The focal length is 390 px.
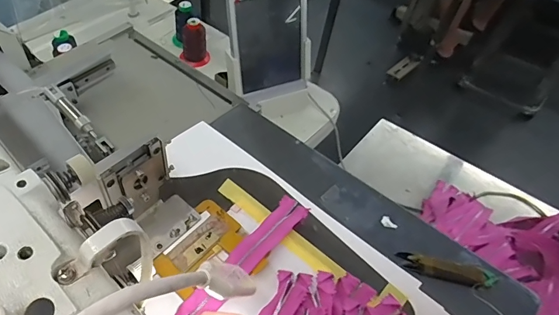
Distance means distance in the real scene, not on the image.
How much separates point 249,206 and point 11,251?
1.131 ft

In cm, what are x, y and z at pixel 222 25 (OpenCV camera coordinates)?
(-40.3, -90.3, 269.8)

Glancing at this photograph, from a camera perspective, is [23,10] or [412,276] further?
[23,10]

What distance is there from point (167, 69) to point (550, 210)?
2.659ft

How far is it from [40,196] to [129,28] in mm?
635

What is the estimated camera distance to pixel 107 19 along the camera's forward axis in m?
0.94

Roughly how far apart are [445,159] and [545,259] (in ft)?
0.89

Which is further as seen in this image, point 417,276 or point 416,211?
point 416,211

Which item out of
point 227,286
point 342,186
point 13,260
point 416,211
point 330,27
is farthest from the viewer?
point 330,27

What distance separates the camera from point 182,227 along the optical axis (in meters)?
0.47

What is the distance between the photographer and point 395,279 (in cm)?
48.1

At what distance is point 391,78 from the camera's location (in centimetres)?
215.2

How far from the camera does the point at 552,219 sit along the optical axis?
859mm

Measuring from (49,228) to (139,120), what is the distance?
452mm

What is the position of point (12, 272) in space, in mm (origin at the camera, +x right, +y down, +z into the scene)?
(-127, 55, 167)

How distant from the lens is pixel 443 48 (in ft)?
7.57

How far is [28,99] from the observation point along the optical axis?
439mm

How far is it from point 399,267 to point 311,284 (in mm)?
110

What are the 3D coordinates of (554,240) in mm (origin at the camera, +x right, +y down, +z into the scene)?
(495, 155, 827)

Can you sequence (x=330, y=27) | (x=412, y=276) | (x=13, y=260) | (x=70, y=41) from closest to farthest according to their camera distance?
(x=13, y=260), (x=412, y=276), (x=70, y=41), (x=330, y=27)

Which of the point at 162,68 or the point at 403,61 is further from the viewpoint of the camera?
the point at 403,61

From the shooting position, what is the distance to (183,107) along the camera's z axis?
2.114 ft

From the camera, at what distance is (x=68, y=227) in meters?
0.21
